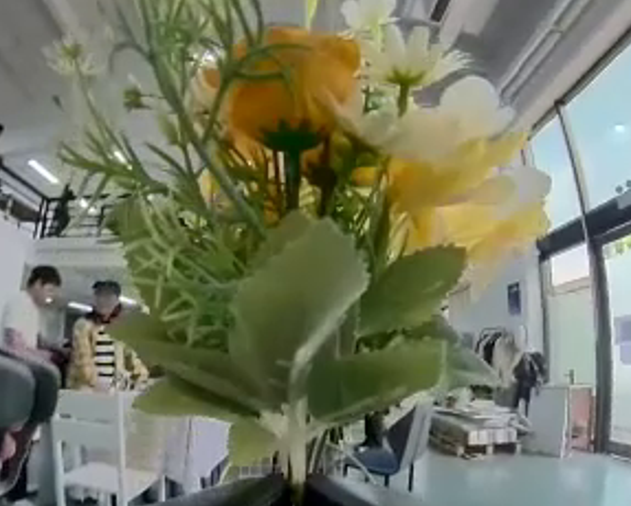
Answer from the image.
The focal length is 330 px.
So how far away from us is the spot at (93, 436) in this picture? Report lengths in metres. Roughly 1.013 m.
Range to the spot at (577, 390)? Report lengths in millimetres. I'd estimate 2921 mm.
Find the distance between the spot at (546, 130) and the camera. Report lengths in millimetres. Roughly 4232 mm from the viewpoint.
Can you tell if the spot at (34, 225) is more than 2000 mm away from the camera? Yes
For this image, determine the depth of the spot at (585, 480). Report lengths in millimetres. It's 1934 mm away.
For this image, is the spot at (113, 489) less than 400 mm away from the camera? No
